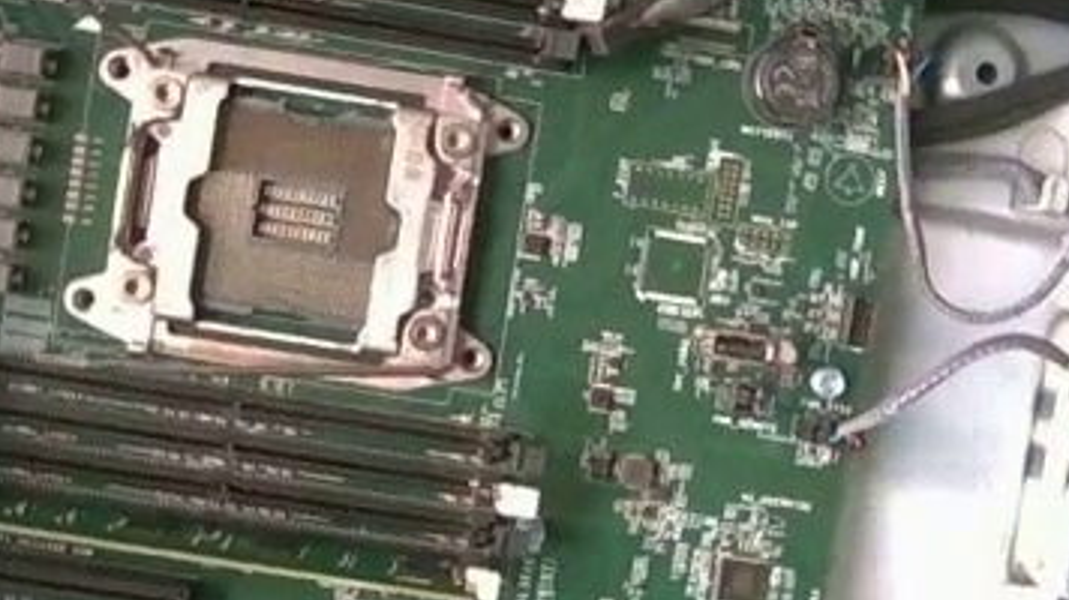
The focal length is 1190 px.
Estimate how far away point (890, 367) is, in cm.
29.6
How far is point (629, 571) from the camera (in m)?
0.289
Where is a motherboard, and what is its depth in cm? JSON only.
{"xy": [208, 289], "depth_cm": 28.2}
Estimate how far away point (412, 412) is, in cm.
28.5
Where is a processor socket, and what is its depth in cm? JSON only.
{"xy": [295, 214], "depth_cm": 28.2}
